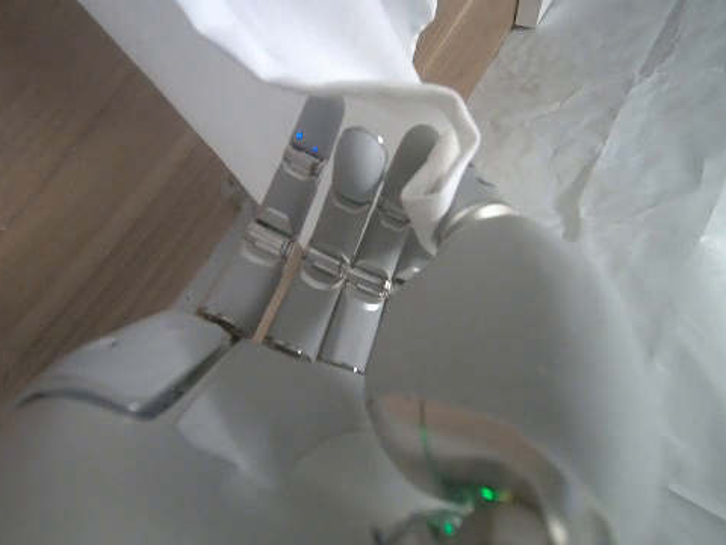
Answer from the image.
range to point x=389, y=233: 113 millimeters
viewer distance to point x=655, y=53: 514 millimeters
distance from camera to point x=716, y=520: 297 millimeters
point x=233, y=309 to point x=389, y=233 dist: 53 millimeters
